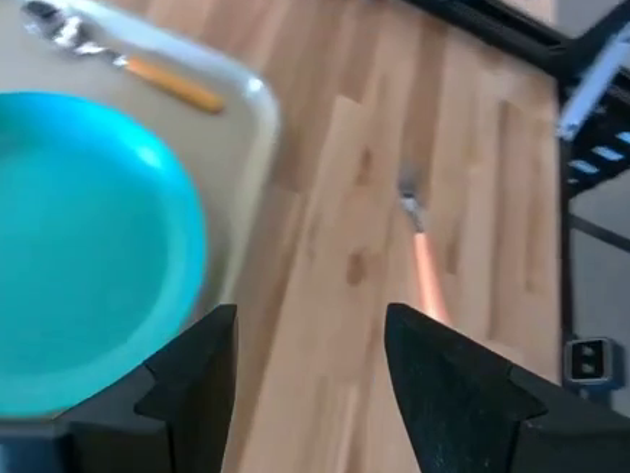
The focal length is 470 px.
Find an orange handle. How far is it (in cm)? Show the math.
Pixel: (179, 87)
Endpoints: (127, 60), (223, 108)
Span in pixels = √((223 - 127)² + (108 - 60)²) = 107 px
Real span ≈ 10.2 cm
Depth = focal length × real span / span in pixels = 470 × 10.2 / 107 = 44.8 cm
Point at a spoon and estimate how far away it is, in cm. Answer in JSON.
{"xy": [61, 26], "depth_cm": 42.7}
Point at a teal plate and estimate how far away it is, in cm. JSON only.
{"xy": [16, 249], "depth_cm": 36.2}
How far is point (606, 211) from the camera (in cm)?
207.9
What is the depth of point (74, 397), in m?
0.316
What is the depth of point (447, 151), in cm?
56.6
